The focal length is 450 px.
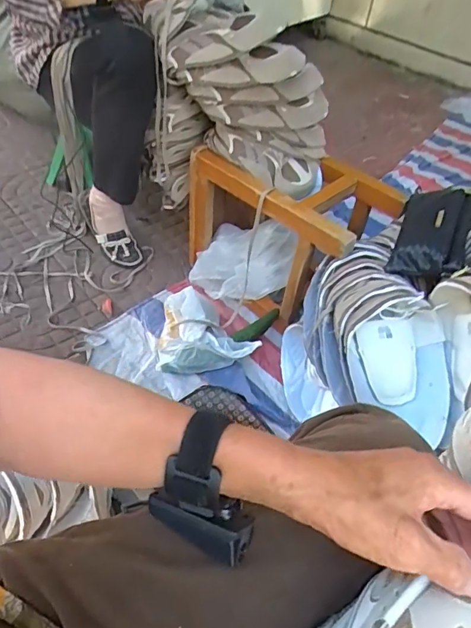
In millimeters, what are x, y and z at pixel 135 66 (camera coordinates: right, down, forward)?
(-182, -451, 827)

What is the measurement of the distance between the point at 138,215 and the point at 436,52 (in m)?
1.551

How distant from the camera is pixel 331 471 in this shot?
0.251 m

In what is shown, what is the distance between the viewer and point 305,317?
83.9cm

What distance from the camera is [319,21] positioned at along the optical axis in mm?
1887

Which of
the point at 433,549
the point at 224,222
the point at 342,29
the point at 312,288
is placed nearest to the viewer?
the point at 433,549

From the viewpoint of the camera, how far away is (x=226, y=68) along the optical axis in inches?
29.05

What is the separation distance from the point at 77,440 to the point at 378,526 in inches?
7.13

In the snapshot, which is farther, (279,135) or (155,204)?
(155,204)

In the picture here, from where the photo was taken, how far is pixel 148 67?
0.820 m

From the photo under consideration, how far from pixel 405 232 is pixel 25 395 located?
0.694 meters

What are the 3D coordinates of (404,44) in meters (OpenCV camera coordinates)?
(0.690, -1.102, 1.853)

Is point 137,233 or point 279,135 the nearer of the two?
point 279,135

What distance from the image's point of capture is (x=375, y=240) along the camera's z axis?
2.777ft

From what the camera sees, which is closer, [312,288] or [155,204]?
[312,288]

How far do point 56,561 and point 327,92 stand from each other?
72.25 inches

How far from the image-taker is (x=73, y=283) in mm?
1070

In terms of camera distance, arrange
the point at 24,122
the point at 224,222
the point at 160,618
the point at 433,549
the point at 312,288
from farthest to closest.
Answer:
1. the point at 24,122
2. the point at 224,222
3. the point at 312,288
4. the point at 160,618
5. the point at 433,549

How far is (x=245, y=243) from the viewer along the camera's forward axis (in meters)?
0.978

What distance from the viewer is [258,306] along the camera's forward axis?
1.026 metres

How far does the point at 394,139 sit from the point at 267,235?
930mm

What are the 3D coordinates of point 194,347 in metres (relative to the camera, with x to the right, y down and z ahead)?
(-0.082, 0.067, 0.902)

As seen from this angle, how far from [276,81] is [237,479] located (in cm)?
68.5
